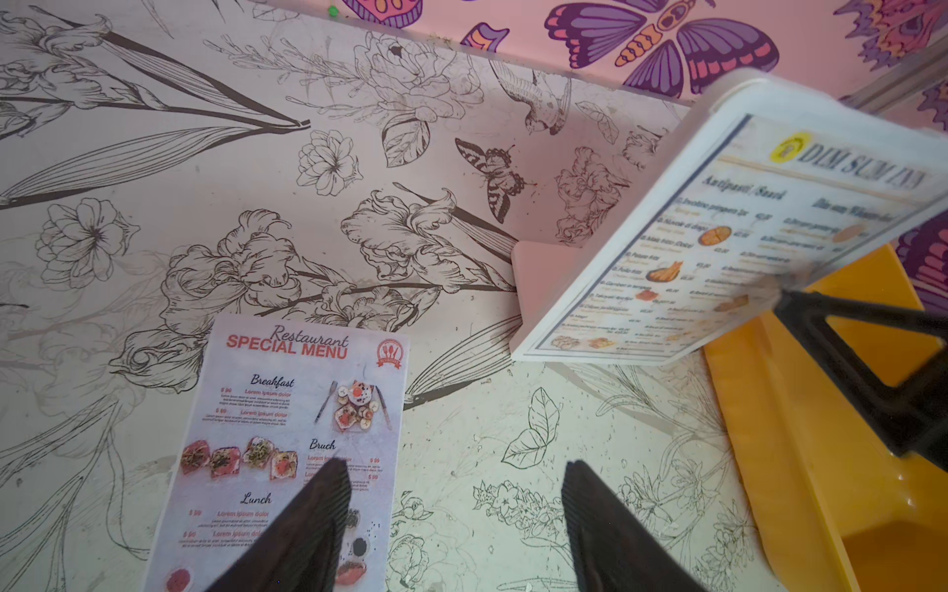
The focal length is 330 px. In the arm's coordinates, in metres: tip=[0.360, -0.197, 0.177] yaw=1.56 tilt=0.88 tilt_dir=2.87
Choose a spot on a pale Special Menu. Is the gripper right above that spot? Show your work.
Pale Special Menu: pixel (301, 387)
Where the gripper would land: (391, 447)
Gap right in the image: about -0.066 m
Gap up in the image: about 0.038 m
Image right, in the arm's axes = (cos(yaw), sin(yaw)) = (cos(1.56), sin(1.56)) = (0.011, 1.000)
Image up, in the arm's axes = (-sin(yaw), cos(yaw)) = (-1.000, 0.011)
Move = gap right * image right + gap up * image up = -0.066 * (0.011, 1.000) + 0.038 * (-1.000, 0.011) = (-0.039, -0.066) m
New position = tip + move = (0.360, -0.197) + (-0.039, -0.066) = (0.321, -0.263) m
Length of the move = sqrt((-0.039)^2 + (-0.066)^2) = 0.077 m
Lined up (within 0.02 m)? 0.077 >= 0.02, so no
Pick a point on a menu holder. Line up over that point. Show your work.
Menu holder: pixel (781, 183)
Where the gripper would land: (391, 447)
Gap right in the image: about 0.150 m
Gap up in the image: about 0.111 m
Image right, in the arm's axes = (cos(yaw), sin(yaw)) = (cos(1.56), sin(1.56)) = (0.011, 1.000)
Image up, in the arm's axes = (-sin(yaw), cos(yaw)) = (-1.000, 0.011)
Move = gap right * image right + gap up * image up = 0.150 * (0.011, 1.000) + 0.111 * (-1.000, 0.011) = (-0.109, 0.151) m
New position = tip + move = (0.360, -0.197) + (-0.109, 0.151) = (0.251, -0.046) m
Length of the move = sqrt((-0.109)^2 + 0.151^2) = 0.186 m
Lined up before the move (within 0.02 m)? 0.186 >= 0.02, so no
